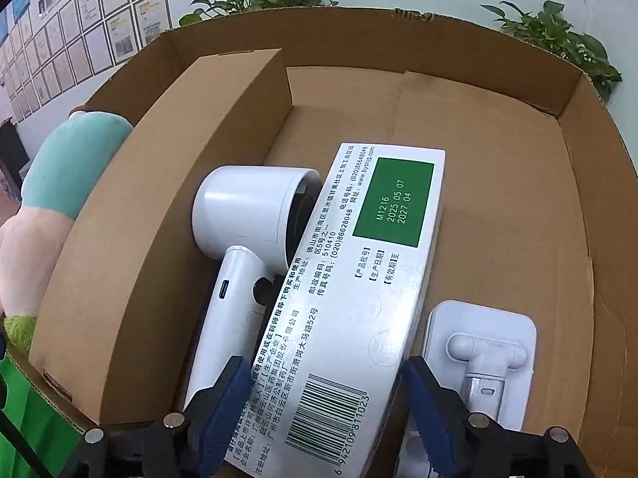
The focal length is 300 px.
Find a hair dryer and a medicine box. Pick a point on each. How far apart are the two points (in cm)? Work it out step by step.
Hair dryer: at (249, 220), depth ≈ 13.8 cm
Medicine box: at (364, 297), depth ≈ 12.9 cm
Offset across the image ≈ 6.4 cm
Depth offset = 13.8 − 12.9 = 0.9 cm
Total distance = √(offset across the image² + depth offset²) = √(6.4² + 0.9²) = 6.5 cm
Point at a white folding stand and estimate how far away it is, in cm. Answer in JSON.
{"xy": [479, 359], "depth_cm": 13.0}
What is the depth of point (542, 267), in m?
0.163
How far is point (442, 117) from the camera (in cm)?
21.3
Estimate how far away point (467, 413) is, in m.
0.077
